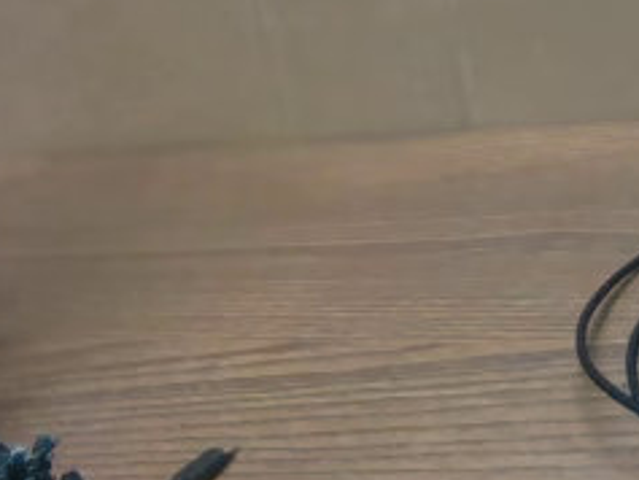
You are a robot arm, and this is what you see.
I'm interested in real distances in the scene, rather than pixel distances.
Estimate the distance that separates point (634, 357) and point (270, 378).
Answer:
174 mm
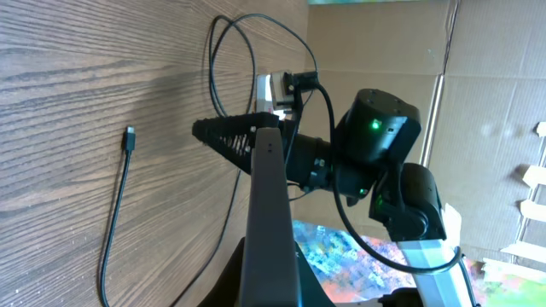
Estimate the distance that separates point (401, 228) and point (184, 205).
Answer:
318 mm
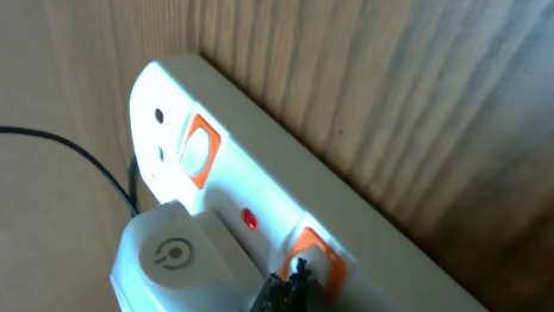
Estimate the distance that separates point (526, 6) and point (335, 44).
Answer:
44 mm
